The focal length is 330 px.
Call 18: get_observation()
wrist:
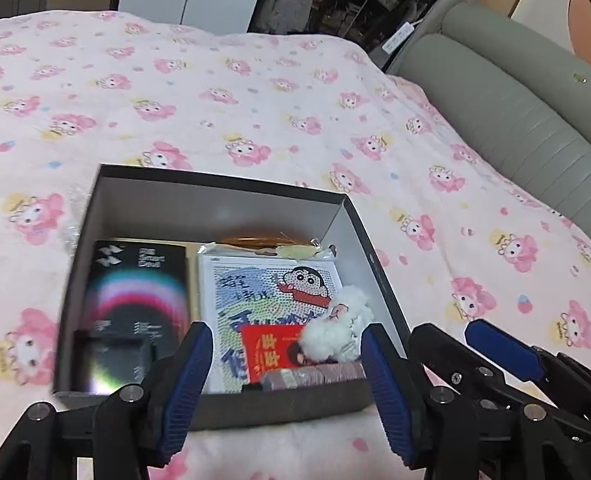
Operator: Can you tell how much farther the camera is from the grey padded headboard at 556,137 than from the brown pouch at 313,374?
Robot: Around 400mm
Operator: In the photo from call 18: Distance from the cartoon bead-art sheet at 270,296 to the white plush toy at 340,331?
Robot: Around 87mm
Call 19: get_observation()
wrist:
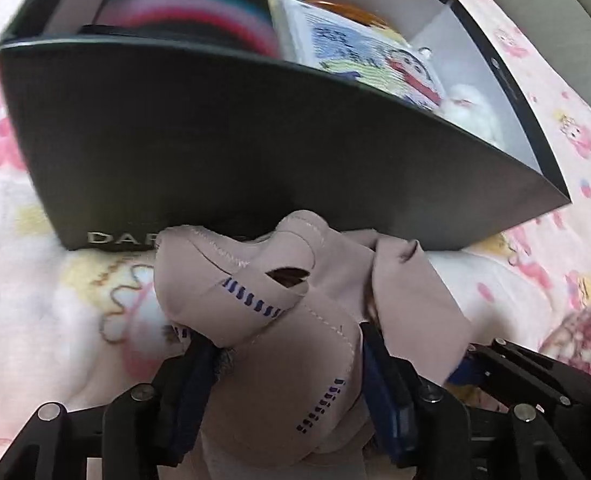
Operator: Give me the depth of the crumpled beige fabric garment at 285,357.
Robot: Around 108mm
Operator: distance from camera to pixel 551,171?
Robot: Around 214mm
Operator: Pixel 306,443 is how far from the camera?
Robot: Around 109mm
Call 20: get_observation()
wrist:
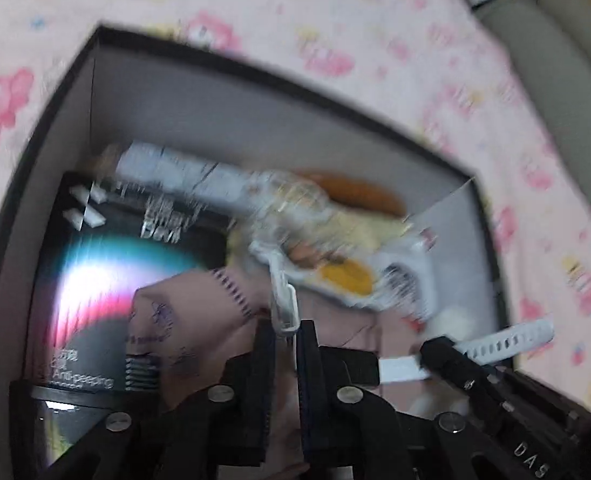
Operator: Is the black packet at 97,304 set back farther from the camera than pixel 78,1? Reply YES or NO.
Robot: NO
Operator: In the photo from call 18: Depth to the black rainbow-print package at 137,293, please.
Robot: Around 291mm
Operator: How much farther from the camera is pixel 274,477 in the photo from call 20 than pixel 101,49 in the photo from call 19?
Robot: 91mm
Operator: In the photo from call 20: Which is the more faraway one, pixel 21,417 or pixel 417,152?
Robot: Pixel 417,152
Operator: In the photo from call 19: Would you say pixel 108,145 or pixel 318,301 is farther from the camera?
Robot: Pixel 318,301
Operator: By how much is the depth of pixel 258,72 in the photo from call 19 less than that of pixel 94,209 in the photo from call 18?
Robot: 211mm
